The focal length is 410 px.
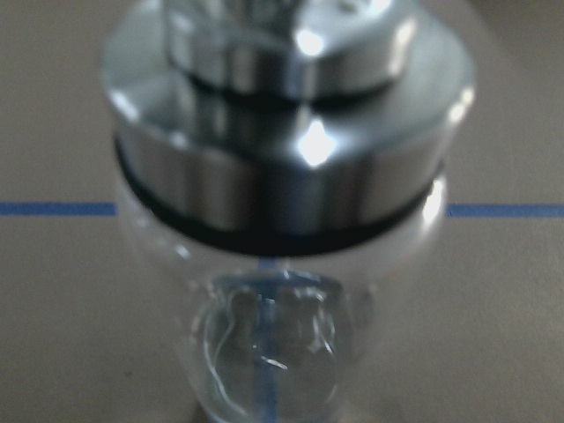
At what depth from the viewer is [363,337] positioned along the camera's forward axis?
0.661 feet

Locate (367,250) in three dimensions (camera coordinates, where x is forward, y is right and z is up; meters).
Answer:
(0.237, 0.049, -0.024)

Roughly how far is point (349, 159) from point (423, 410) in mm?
163

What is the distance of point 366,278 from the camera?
0.223 m

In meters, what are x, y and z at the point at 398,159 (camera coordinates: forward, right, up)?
(0.289, 0.082, 0.036)

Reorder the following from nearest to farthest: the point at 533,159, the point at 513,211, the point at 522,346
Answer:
the point at 522,346 < the point at 513,211 < the point at 533,159

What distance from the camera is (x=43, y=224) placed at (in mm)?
235

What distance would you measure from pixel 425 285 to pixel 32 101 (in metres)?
0.302

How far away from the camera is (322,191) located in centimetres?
27.3

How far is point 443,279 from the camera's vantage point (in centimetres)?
22.4

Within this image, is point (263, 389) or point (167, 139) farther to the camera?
point (167, 139)

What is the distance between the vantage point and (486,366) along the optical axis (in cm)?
19.6

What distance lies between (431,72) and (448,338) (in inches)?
9.48

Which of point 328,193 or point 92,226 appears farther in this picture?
point 328,193

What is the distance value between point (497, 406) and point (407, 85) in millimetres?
250

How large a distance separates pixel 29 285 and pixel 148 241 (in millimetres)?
62

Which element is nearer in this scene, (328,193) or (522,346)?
(522,346)

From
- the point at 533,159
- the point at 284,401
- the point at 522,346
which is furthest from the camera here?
the point at 533,159

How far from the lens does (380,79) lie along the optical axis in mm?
346

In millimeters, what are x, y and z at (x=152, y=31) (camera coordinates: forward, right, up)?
(373, -120, 164)

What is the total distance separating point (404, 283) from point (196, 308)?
0.364ft

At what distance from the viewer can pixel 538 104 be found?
0.328 m

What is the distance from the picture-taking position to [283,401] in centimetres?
17.9
